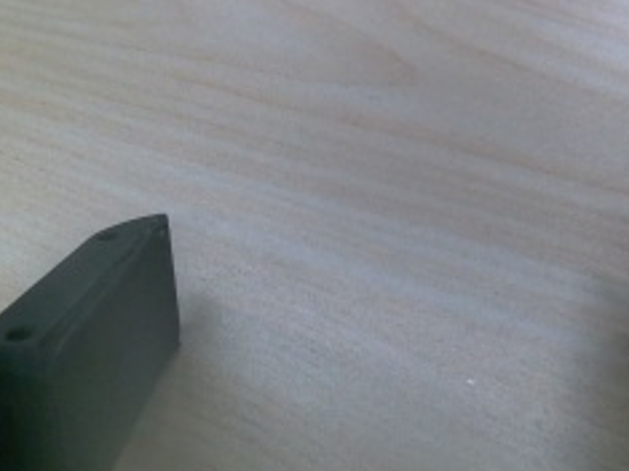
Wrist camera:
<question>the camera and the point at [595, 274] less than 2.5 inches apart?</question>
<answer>no</answer>
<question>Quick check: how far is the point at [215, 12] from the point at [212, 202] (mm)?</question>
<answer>53</answer>
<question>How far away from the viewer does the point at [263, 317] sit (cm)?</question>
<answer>10.5</answer>
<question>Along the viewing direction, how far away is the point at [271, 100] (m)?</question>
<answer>0.127</answer>
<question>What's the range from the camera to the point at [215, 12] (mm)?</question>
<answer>140</answer>
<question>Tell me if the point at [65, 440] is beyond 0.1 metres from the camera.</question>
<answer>no</answer>
